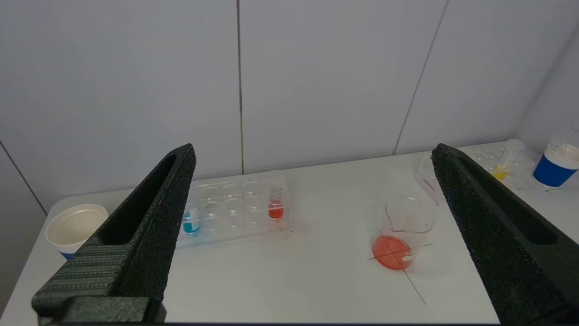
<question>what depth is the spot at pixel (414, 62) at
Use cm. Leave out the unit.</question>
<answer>63.0</answer>
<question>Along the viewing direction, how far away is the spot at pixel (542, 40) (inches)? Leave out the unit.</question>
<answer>27.3</answer>
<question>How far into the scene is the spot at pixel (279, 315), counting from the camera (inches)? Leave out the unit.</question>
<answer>17.8</answer>
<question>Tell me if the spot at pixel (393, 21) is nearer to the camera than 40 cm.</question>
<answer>No</answer>
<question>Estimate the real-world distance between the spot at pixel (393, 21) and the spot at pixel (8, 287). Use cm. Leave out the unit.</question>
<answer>102.8</answer>
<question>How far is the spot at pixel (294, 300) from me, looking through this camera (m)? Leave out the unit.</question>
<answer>0.471</answer>
